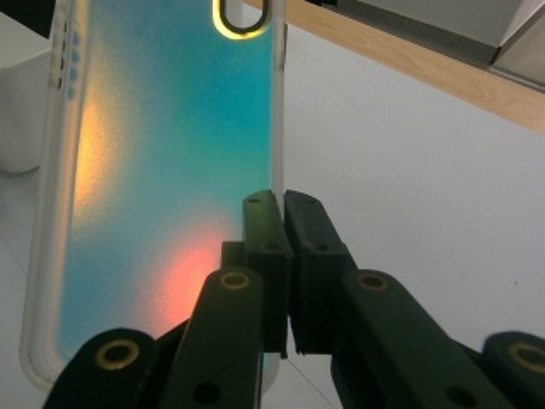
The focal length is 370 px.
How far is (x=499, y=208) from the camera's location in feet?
0.957

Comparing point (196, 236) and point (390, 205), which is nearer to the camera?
point (196, 236)

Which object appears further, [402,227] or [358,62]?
[358,62]

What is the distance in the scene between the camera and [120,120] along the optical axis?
10.3cm

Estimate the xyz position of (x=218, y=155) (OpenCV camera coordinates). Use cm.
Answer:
(-1.5, -1.4, 10.2)

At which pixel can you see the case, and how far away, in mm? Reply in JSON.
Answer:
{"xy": [157, 171], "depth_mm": 102}

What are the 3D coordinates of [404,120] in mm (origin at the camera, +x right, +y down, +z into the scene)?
(122, -78, 353)

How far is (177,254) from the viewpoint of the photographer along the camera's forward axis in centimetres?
9.8

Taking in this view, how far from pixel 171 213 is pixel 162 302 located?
2.4 cm

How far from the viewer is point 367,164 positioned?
31.8 cm

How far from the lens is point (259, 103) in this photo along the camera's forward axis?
10.1 centimetres

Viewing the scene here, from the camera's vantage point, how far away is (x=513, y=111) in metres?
0.396

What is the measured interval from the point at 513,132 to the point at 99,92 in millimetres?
358

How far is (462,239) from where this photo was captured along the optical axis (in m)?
0.274

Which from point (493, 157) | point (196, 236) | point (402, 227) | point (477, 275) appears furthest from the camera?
point (493, 157)

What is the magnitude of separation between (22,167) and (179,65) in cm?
26.8

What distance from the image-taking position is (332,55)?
0.421 m

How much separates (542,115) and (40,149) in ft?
1.573
